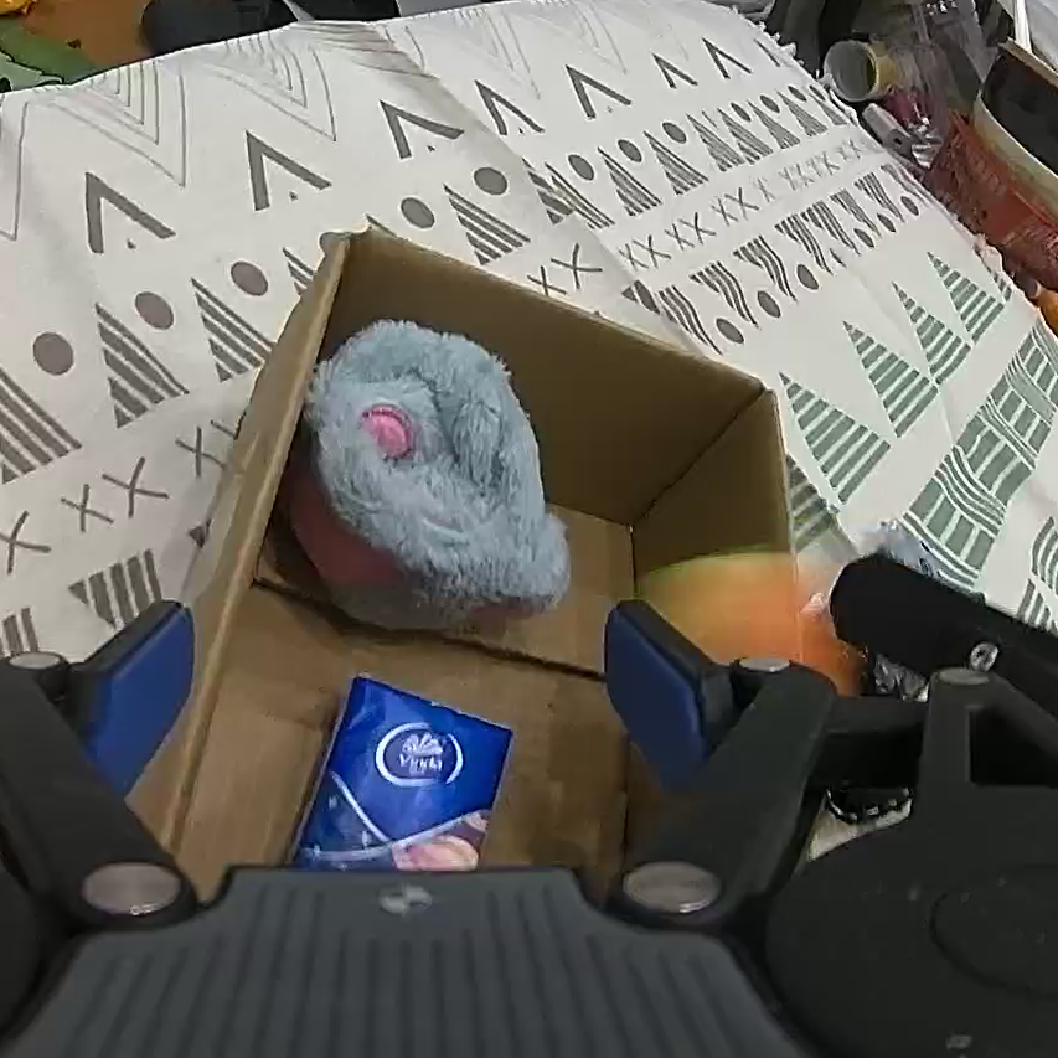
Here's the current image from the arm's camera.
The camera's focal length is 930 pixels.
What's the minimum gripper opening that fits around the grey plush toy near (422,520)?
Roughly 7.7 centimeters
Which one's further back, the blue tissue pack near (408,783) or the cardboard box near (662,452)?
The cardboard box
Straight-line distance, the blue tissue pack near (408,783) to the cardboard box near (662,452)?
Roughly 15.5 centimeters
